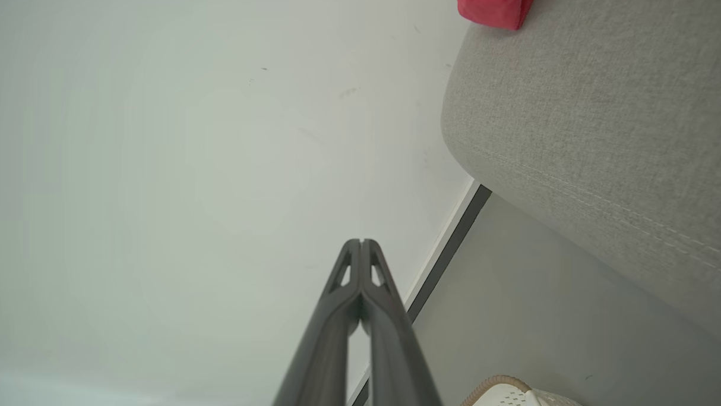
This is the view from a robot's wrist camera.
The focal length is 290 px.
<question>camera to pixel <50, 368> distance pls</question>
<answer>734 mm, roughly.</answer>
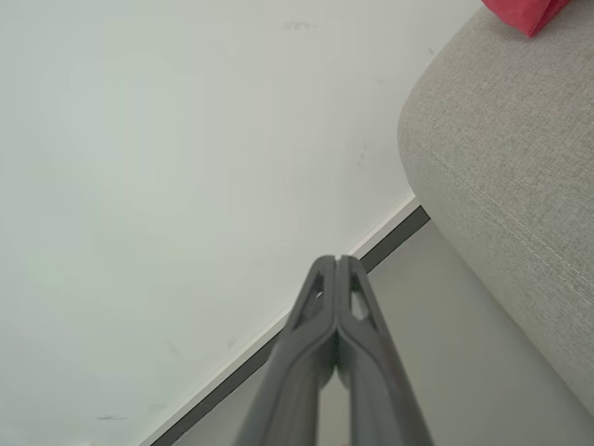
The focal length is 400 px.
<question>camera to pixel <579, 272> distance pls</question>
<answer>184 mm, roughly.</answer>
